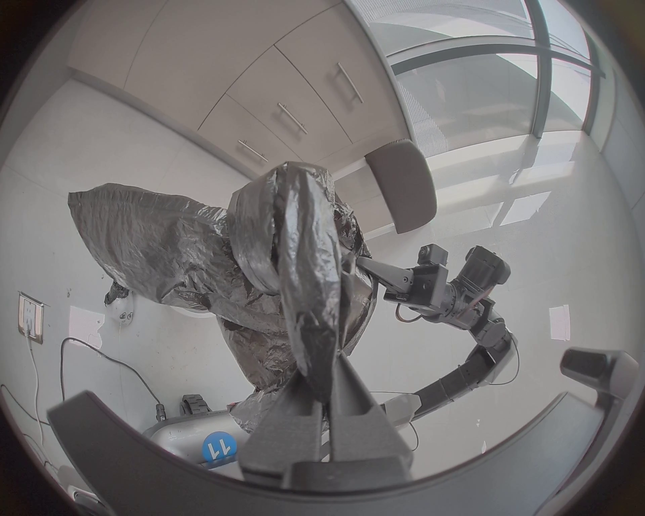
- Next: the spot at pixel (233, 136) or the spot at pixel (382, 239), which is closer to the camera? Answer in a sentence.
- That's the spot at pixel (233, 136).
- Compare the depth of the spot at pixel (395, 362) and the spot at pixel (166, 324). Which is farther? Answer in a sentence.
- The spot at pixel (395, 362) sits farther back.
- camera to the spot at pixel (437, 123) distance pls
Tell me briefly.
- 82.8 centimetres.
